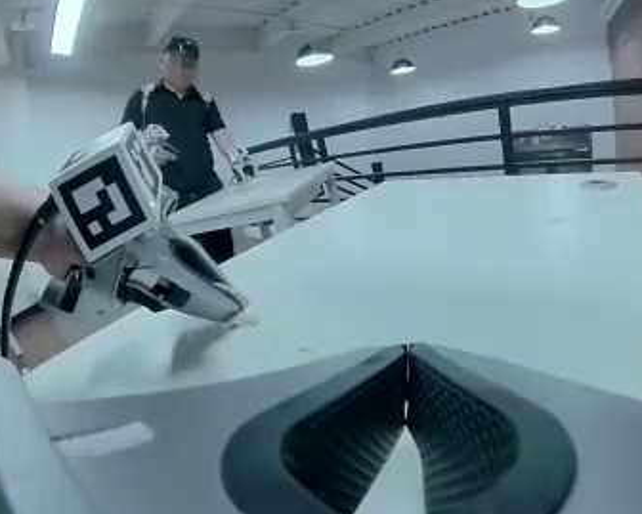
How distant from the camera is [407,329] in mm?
224

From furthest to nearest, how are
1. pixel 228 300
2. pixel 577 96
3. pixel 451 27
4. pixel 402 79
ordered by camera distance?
pixel 402 79 → pixel 451 27 → pixel 577 96 → pixel 228 300

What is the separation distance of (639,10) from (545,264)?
4503 mm

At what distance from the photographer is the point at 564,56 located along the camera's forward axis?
3.219m

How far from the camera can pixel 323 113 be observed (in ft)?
17.469

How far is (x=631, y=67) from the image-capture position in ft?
6.263

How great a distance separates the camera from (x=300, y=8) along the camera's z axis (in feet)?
10.836

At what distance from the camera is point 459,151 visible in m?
4.975

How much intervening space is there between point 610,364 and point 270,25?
17.377 ft

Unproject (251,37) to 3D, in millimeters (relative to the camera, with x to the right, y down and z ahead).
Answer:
(-1360, -3437, 4031)

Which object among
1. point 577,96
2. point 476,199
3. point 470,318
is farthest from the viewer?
point 577,96

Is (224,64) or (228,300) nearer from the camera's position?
(228,300)

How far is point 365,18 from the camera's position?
4.097 m

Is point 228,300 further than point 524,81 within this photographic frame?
No

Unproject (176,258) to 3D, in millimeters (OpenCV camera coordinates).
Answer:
(-130, 4, 267)

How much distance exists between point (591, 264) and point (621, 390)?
14.3 cm

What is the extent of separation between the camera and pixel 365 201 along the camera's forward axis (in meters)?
0.601

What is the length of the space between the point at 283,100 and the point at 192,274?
5262 mm

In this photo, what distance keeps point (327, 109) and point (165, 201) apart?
5826mm

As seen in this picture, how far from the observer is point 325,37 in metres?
4.871

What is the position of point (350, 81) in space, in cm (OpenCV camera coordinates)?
(45.4, -371.1, 548.8)

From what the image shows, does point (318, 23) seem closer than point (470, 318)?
No

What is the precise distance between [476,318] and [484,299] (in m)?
0.025
